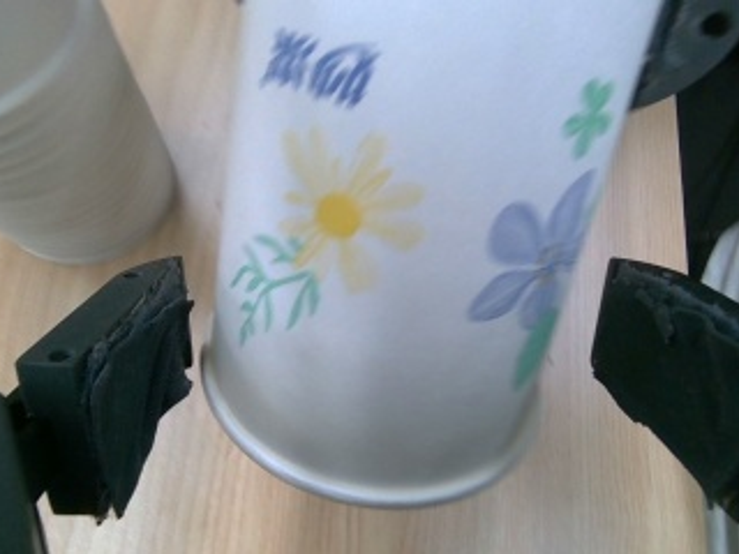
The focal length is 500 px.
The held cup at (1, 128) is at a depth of 113 millimetres.
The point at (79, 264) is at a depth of 194 millimetres.
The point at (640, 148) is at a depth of 246 millimetres.
